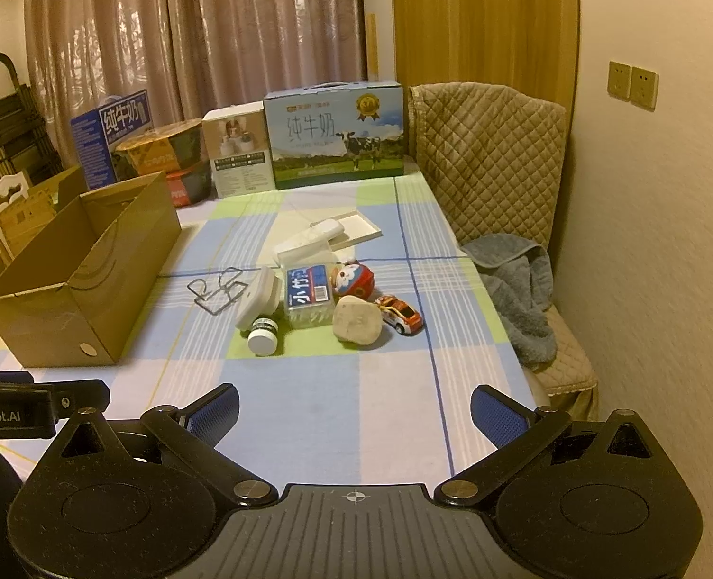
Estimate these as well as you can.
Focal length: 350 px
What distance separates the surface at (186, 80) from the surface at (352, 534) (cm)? 175.4 cm.
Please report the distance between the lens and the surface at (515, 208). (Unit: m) 0.856 m.
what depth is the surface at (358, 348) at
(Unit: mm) 373 mm.
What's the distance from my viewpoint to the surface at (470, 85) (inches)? 27.9 in.
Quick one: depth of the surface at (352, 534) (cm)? 4.6 cm.
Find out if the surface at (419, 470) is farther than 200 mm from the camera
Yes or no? Yes.
